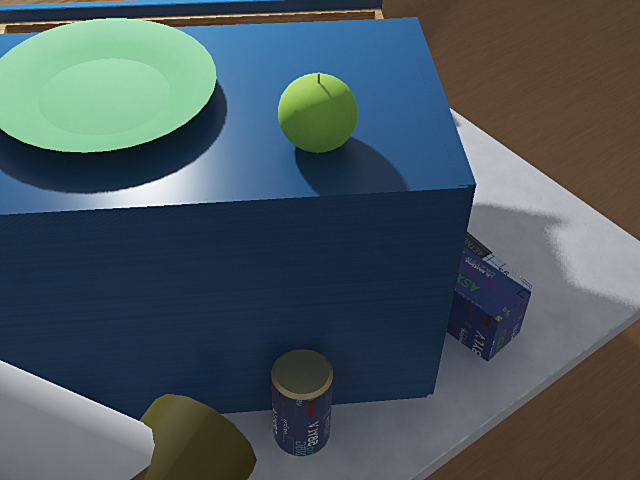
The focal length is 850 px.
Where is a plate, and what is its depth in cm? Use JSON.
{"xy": [103, 85], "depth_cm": 88.1}
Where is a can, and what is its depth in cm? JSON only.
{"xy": [301, 401], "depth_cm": 88.9}
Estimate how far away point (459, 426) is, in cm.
100.5
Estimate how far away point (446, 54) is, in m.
2.85
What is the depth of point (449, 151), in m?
0.82
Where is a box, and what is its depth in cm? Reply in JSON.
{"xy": [486, 307], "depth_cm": 102.8}
